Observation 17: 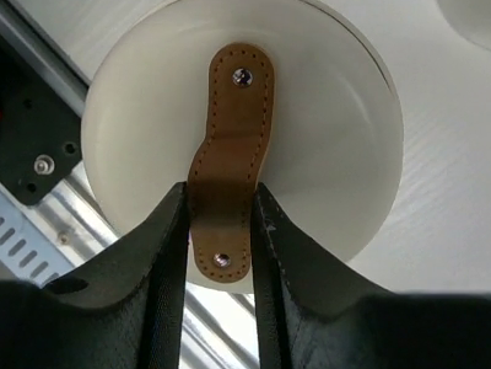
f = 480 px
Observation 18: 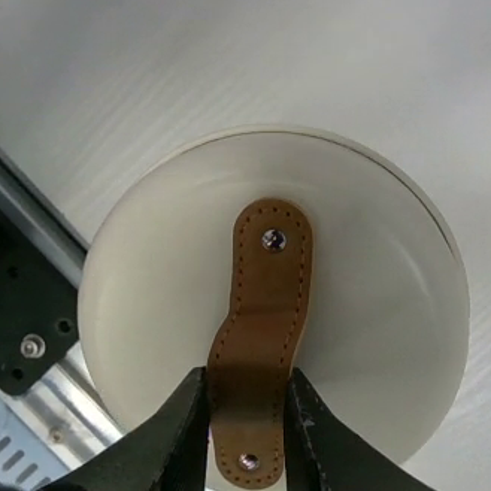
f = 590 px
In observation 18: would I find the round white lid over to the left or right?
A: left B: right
B
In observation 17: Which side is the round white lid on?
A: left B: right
B
